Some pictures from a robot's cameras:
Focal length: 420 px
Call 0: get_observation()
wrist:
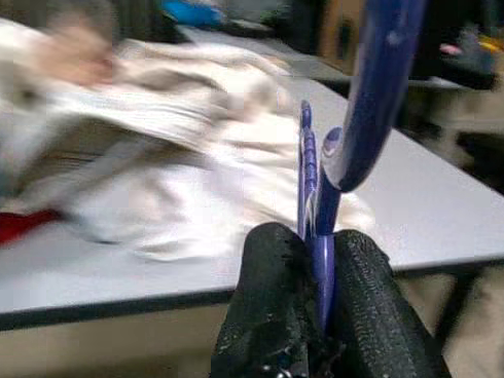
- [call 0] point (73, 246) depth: 0.305 m
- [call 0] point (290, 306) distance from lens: 0.063 m
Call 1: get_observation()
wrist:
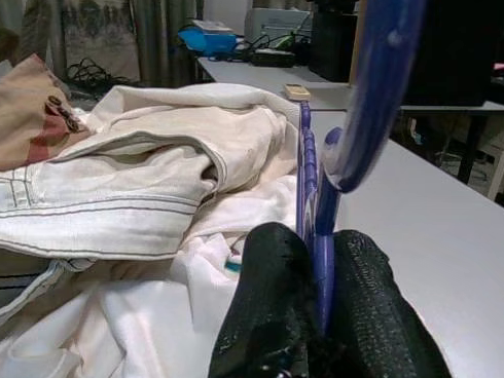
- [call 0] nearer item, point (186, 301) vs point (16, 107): point (186, 301)
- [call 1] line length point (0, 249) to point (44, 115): 0.148 m
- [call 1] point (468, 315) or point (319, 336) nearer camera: point (319, 336)
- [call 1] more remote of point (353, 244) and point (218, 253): point (218, 253)
